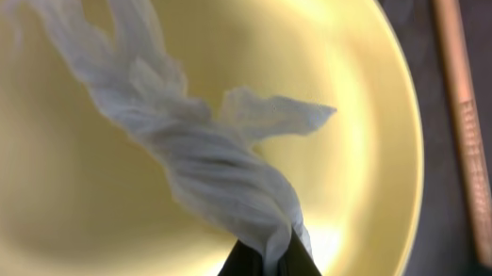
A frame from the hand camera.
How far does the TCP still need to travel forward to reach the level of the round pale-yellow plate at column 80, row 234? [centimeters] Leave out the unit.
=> 0.6
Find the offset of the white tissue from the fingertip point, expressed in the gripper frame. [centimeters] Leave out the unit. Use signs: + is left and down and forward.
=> [4.0, -3.6, 2.6]
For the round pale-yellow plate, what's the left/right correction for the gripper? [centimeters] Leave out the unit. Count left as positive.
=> 6.2
